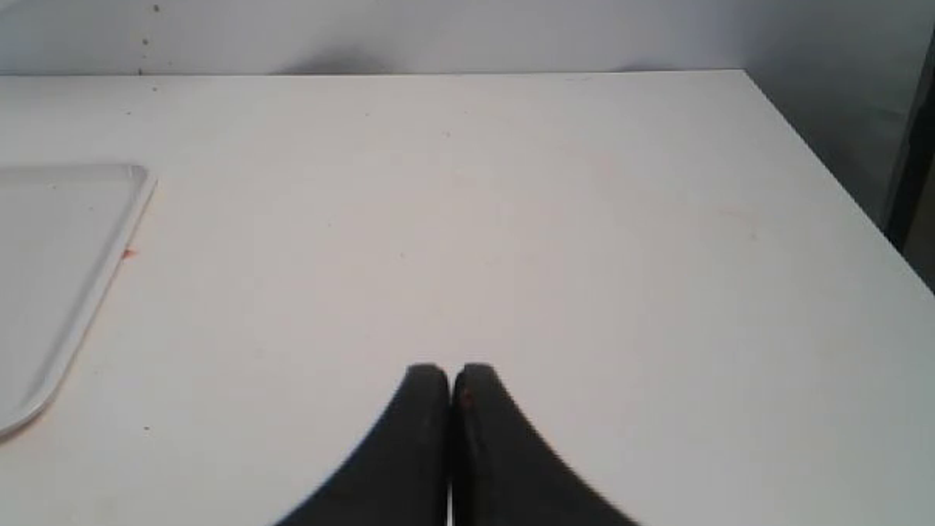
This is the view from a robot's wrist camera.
How far must the arm move sideways so the gripper is aligned with the tray @ (36, 279)?
Answer:
left 24.5 cm
How far past the fingertips, in the pointing direction, is the tray @ (36, 279)?
Answer:
33.8 cm
